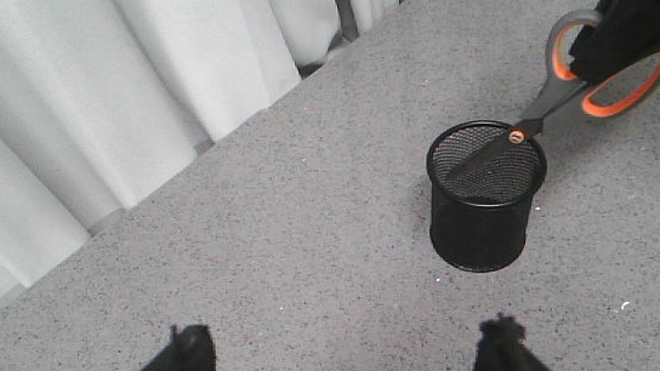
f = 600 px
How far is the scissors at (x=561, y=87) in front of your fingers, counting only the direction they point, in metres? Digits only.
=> 0.308
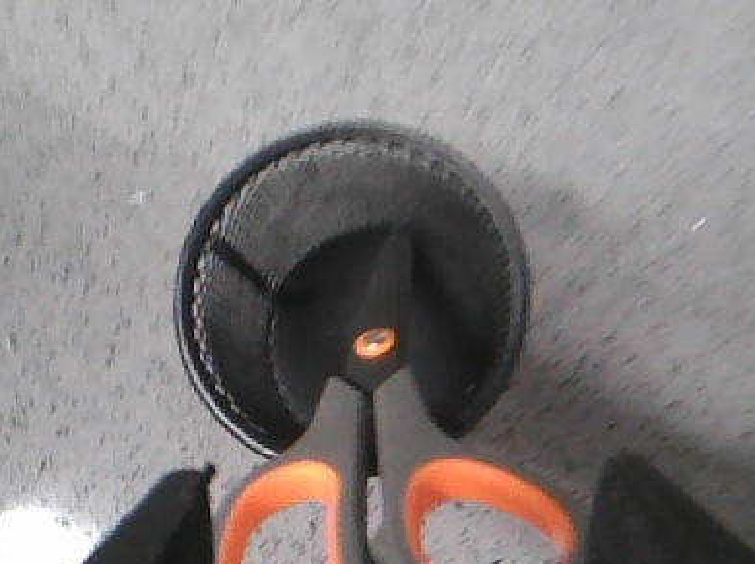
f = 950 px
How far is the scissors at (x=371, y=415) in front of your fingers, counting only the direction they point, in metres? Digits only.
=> 0.092
